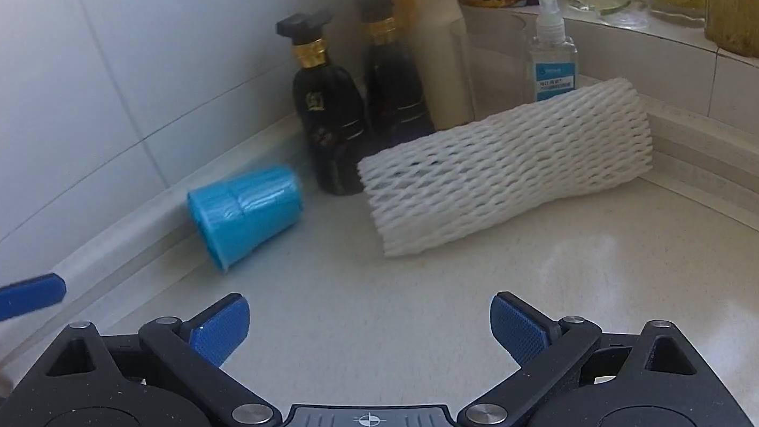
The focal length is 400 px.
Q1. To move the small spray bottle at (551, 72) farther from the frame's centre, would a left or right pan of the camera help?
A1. Left.

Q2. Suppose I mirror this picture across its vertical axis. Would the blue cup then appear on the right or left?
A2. Right.

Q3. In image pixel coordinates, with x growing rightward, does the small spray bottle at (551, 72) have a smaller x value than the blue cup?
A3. No.

